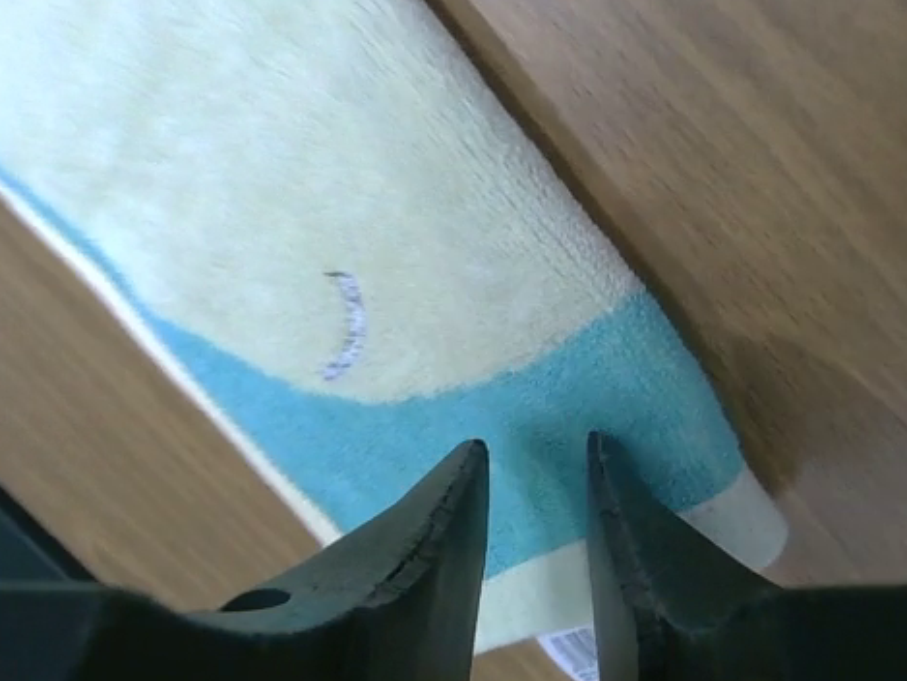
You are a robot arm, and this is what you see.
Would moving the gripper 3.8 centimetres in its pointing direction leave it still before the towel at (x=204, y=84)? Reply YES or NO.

YES

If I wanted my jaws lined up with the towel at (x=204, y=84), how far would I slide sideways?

left 6.8 centimetres

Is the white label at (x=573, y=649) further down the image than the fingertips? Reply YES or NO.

YES

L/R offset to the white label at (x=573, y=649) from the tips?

right 0.8 centimetres

